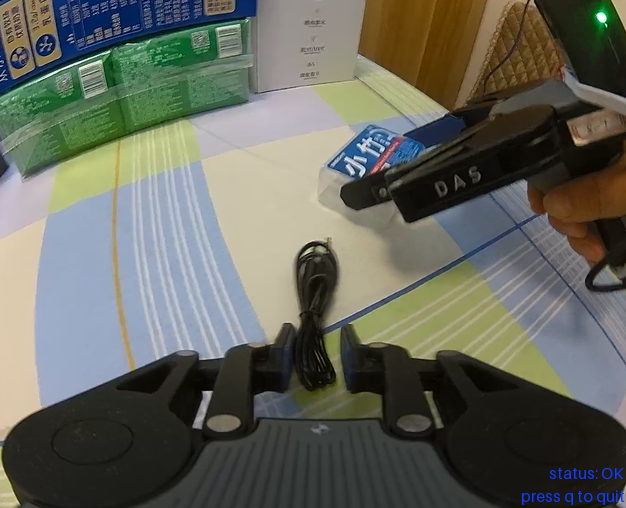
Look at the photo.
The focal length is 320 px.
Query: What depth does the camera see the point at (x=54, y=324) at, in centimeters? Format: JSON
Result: {"estimate_cm": 15}
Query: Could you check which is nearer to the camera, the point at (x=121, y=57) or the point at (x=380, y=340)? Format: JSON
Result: {"estimate": "point at (x=380, y=340)"}
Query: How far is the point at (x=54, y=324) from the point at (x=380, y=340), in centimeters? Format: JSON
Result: {"estimate_cm": 20}
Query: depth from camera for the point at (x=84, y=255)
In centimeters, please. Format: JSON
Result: {"estimate_cm": 18}
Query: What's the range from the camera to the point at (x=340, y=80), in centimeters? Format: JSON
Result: {"estimate_cm": 36}
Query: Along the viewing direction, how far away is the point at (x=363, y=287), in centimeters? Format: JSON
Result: {"estimate_cm": 19}
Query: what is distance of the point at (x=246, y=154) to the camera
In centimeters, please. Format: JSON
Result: {"estimate_cm": 26}
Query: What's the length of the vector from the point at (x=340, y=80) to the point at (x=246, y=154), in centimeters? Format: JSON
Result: {"estimate_cm": 19}
